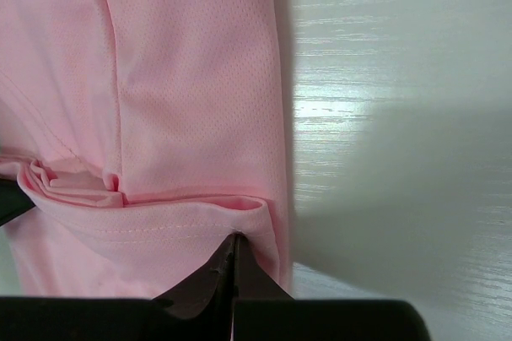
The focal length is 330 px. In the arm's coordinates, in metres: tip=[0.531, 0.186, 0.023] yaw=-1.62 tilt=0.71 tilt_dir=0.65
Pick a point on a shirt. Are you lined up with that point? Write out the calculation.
Shirt: pixel (191, 100)
Where the gripper would land if lowered vertically: (240, 240)
Gap right in the picture ≈ -0.017 m
Gap up in the picture ≈ 0.061 m
Picture right, in the arm's axes = (cos(yaw), sin(yaw)) = (cos(-1.62), sin(-1.62)) = (-0.049, -0.999)
Picture up, in the arm's axes = (-sin(yaw), cos(yaw)) = (0.999, -0.049)
Move = gap right × picture right + gap up × picture up = -0.017 × (-0.049, -0.999) + 0.061 × (0.999, -0.049) = (0.062, 0.014) m
Target = tip + move = (0.531, 0.186) + (0.062, 0.014) = (0.593, 0.200) m
Distance to move = √(0.062² + 0.014²) = 0.064 m
Lined up (within 0.02 m)? 0.064 ≥ 0.02, so no
